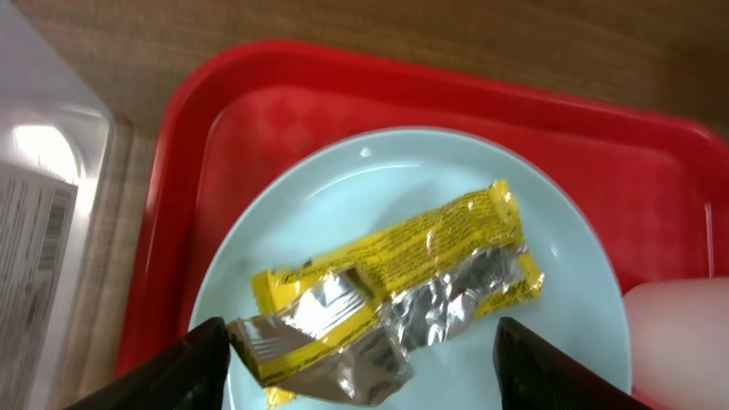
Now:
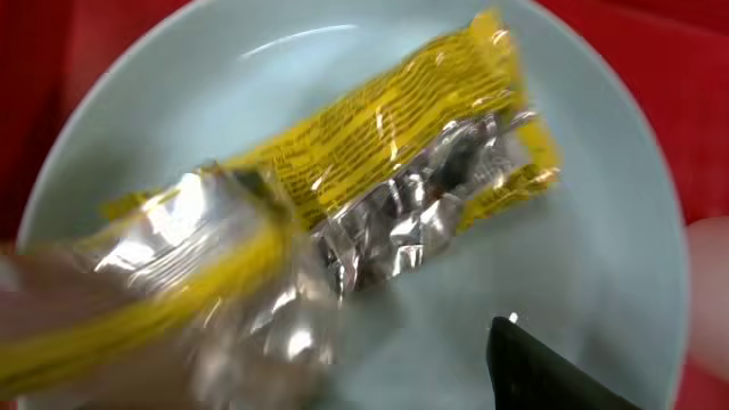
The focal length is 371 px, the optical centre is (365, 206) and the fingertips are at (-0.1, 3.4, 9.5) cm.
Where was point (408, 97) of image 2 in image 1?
[449, 229]
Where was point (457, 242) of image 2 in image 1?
[472, 327]
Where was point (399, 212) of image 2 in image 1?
[433, 301]
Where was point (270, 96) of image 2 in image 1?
[354, 211]
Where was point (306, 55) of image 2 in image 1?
[382, 183]
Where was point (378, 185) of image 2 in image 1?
[425, 284]
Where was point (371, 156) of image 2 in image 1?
[422, 264]
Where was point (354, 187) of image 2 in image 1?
[408, 282]
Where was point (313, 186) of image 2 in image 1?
[380, 278]
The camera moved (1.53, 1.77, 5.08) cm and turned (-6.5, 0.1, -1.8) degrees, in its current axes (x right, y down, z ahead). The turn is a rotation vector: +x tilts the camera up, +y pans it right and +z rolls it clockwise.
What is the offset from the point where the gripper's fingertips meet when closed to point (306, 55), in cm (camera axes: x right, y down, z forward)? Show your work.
Same point in image 1: (382, 183)
Lens distortion: small
With the camera's turn undone = (382, 183) rotated by (6.5, -0.1, 1.8) degrees = (383, 141)
Shift in y = 141 - 55 = 86 px
Pixels from centre = 141 - 206 = -65 px
Depth = (focal length * move down - pixels from centre * move ahead) / shift = (371 * 1.77 - (-65) * 5.08) / 86 = (656.67 - (-330.2)) / 86 = 986.87 / 86 = 11.5 cm
Right of the camera = (x - centre x) * depth / focal length = (306 - 365) * 11.5 / 371 = -1.8 cm
Down from the camera = (y - centre y) * depth / focal length = (55 - 206) * 11.5 / 371 = -4.7 cm
From the fingertips = (right, down, depth) - fingertips = (-1.8, -4.7, 11.5) - (-0.1, 3.4, 9.5) = (-1.7, -8.1, 2.0) cm
Between the fingers? no
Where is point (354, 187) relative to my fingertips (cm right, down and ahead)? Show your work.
Same point in image 1: (408, 282)
Lens distortion: small
With the camera's turn undone = (408, 282) rotated by (6.5, -0.1, 1.8) degrees = (405, 240)
Shift in y = 240 - 187 = 53 px
Pixels from centre = 240 - 206 = 34 px
Depth = (focal length * move down - pixels from centre * move ahead) / shift = (371 * 1.77 - 34 * 5.08) / 53 = (656.67 - 172.72) / 53 = 483.95 / 53 = 9.1 cm
Right of the camera = (x - centre x) * depth / focal length = (354 - 365) * 9.1 / 371 = -0.3 cm
Down from the camera = (y - centre y) * depth / focal length = (187 - 206) * 9.1 / 371 = -0.5 cm
From the fingertips = (right, down, depth) - fingertips = (-0.3, -0.5, 9.1) - (-0.1, 3.4, 9.5) = (-0.2, -3.9, -0.4) cm
Between the fingers? no
